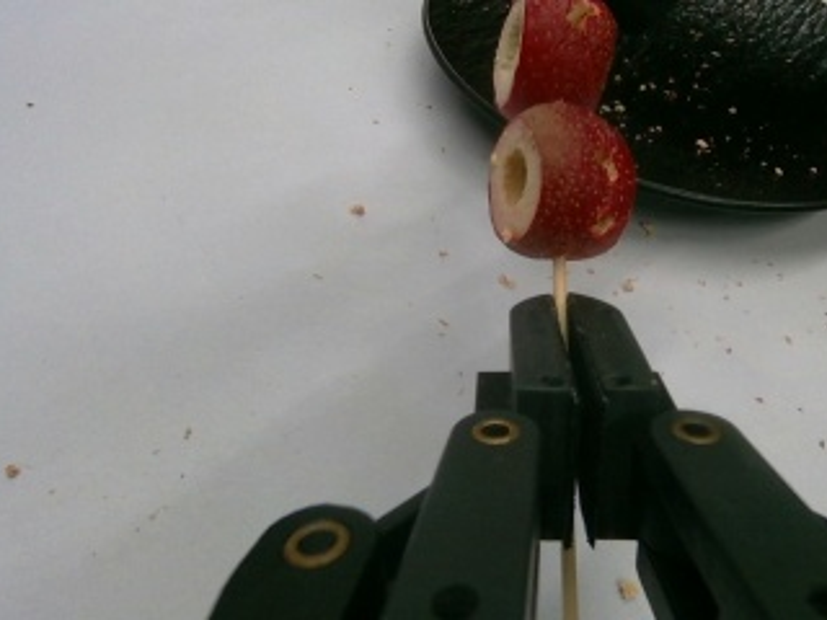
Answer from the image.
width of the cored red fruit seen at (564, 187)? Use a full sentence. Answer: A grasp on the cored red fruit seen at (564, 187) requires a jaw opening of about 1.0 inches.
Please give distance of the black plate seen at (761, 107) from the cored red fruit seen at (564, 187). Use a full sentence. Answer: Between the black plate seen at (761, 107) and the cored red fruit seen at (564, 187), the distance is 7.7 inches.
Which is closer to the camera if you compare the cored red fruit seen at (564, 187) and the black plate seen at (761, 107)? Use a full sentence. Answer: Between the black plate seen at (761, 107) and the cored red fruit seen at (564, 187), the nearer to the camera turns out to be the cored red fruit.
